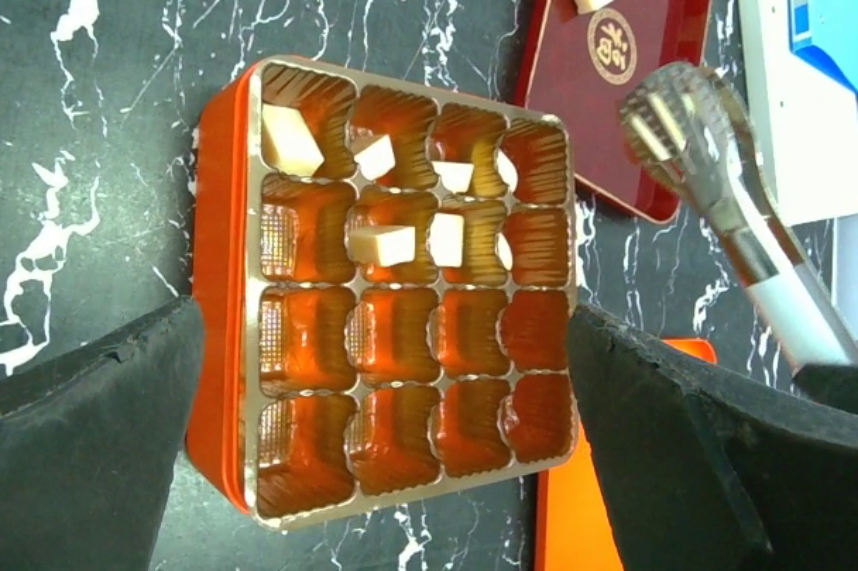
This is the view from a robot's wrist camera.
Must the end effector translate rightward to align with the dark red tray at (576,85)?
yep
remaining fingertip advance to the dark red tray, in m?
0.27
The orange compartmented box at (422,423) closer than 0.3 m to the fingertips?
yep
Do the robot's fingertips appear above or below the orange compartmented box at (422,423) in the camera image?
above
